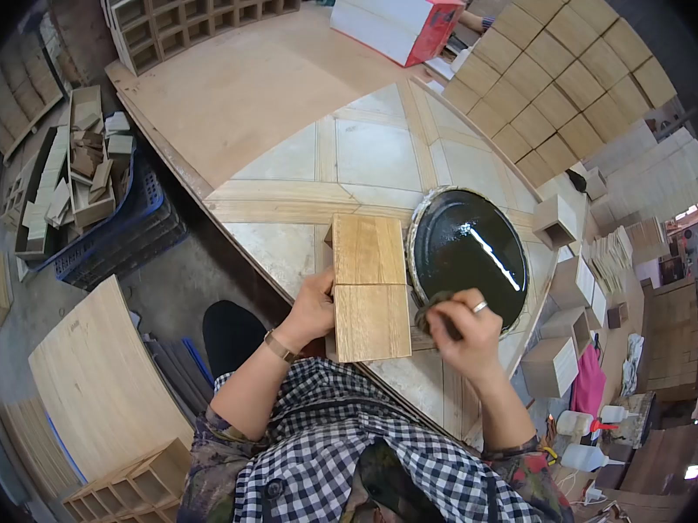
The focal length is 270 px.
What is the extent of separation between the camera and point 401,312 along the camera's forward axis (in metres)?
0.309

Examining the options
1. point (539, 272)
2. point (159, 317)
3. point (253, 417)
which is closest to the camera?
point (253, 417)

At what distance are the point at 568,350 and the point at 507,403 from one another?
0.829ft

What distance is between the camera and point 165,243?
3.144 feet

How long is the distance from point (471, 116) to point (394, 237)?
1.580 feet

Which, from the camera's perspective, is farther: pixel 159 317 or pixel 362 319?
pixel 159 317

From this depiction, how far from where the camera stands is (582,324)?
400 millimetres

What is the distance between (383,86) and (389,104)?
7.0 centimetres

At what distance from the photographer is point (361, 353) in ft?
0.933

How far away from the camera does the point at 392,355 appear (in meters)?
0.293

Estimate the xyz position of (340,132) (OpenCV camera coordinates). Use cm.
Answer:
(-1.7, -24.7, 47.3)

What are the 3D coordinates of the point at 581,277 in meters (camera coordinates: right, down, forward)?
(0.524, 0.032, 0.435)

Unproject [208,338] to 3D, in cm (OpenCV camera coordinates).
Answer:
(-31.7, 17.2, 52.7)

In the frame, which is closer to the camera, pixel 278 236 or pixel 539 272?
pixel 278 236

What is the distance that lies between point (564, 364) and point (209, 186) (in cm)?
72.5

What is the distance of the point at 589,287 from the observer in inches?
17.14

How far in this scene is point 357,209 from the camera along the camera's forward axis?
43.4 centimetres

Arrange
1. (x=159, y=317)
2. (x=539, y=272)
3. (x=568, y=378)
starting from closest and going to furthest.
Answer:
(x=568, y=378) < (x=539, y=272) < (x=159, y=317)

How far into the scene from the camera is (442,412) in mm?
372

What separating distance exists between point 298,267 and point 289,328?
9.9 cm

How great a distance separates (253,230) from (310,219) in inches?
3.47

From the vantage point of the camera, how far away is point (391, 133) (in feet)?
1.652

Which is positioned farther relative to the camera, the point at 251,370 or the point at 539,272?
the point at 539,272
